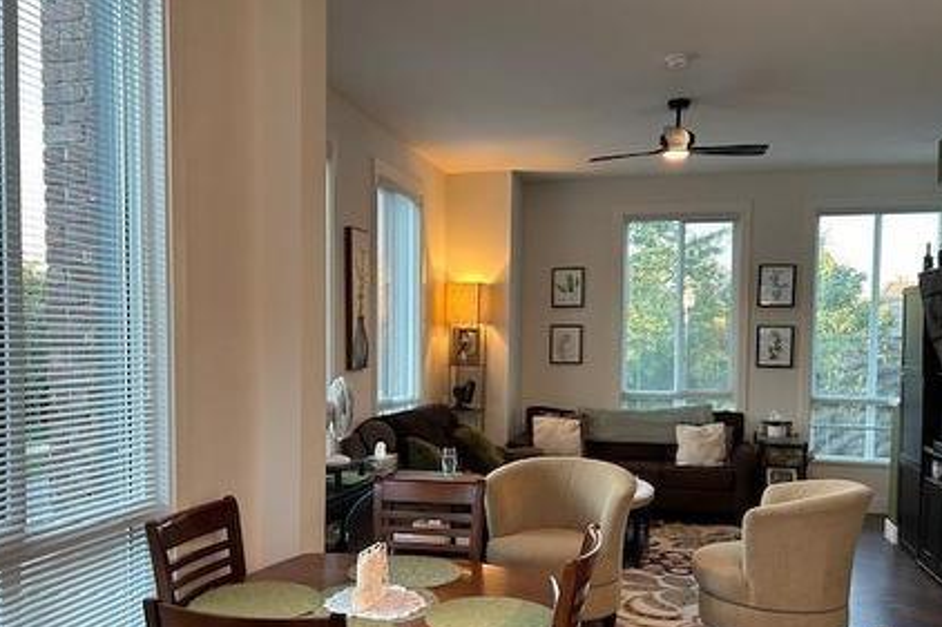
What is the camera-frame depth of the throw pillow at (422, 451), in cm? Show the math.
Opposite edges: (404, 453), (441, 453)
True size across the view ≈ 23.4 cm
Size in the image = 441 - 404 = 37 px
Focal length ≈ 810 px
Depth = focal length × true size / size in the image = 810 × 23.4 / 37 = 512.3 cm
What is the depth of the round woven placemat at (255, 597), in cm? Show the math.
Opposite edges: (190, 601), (323, 600)
True size across the view ≈ 35.2 cm
Size in the image = √((323 - 190)² + (601 - 600)²) = 133 px
Depth = focal length × true size / size in the image = 810 × 35.2 / 133 = 214.4 cm
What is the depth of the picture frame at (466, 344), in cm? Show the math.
Opposite edges: (466, 326), (466, 366)
True size across the view ≈ 35.4 cm
Size in the image = 366 - 326 = 40 px
Depth = focal length × true size / size in the image = 810 × 35.4 / 40 = 716.9 cm
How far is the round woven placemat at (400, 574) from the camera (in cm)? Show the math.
Opposite edges: (347, 572), (463, 572)
True size across the view ≈ 34.5 cm
Size in the image = 463 - 347 = 116 px
Depth = focal length × true size / size in the image = 810 × 34.5 / 116 = 240.9 cm
